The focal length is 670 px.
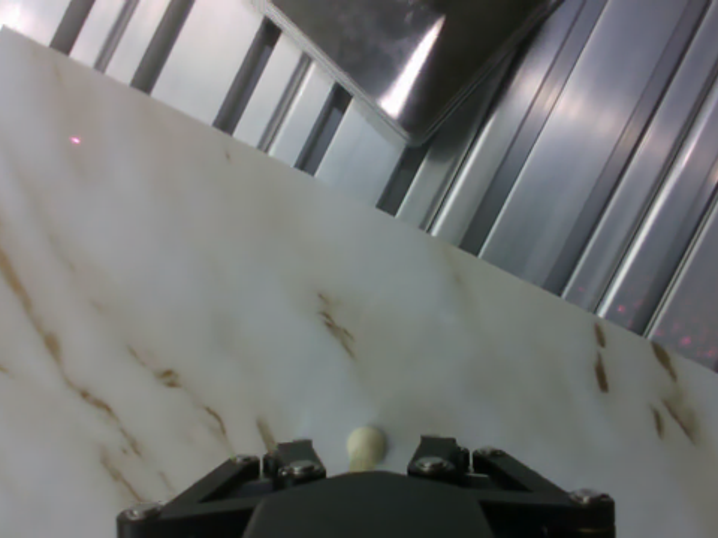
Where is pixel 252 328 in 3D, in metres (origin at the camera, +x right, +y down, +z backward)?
(-0.047, 0.026, -0.299)

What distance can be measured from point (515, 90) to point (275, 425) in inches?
7.08

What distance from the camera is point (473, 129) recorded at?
29.2cm

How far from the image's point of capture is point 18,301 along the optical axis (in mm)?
305

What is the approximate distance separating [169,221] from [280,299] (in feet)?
0.20

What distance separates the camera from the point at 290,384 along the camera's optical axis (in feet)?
0.98

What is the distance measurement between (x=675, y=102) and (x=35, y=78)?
0.28 metres

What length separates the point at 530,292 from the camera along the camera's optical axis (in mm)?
290

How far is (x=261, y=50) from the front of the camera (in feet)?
0.98

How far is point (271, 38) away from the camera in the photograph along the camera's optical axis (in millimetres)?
297

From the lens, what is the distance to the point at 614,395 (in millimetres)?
290

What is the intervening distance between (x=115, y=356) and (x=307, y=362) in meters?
0.09

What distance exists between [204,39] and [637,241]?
20.9 cm

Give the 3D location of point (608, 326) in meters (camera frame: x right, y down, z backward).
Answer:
(0.107, 0.025, -0.289)

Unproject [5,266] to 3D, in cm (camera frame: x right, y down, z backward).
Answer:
(-15.6, -0.1, -30.5)

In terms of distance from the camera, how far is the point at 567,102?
0.948ft

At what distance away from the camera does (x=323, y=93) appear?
0.972ft

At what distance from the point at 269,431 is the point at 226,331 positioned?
0.05 m
